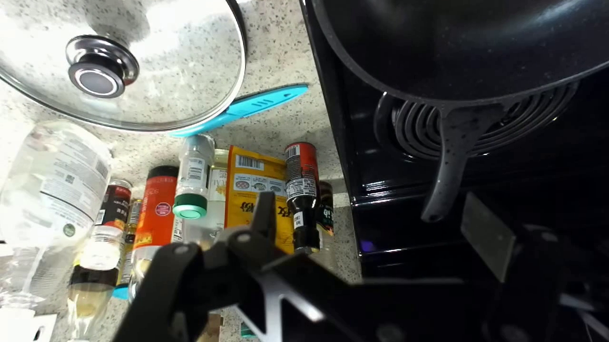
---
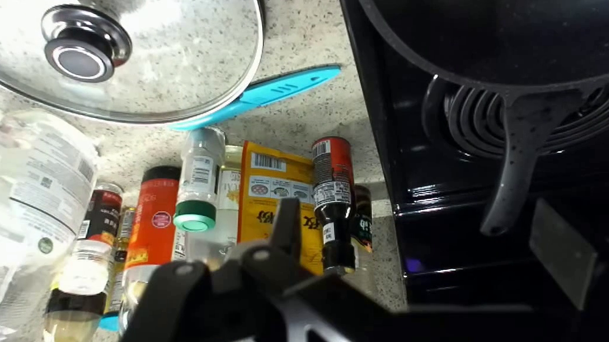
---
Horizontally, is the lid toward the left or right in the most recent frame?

left

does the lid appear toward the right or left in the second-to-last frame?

left

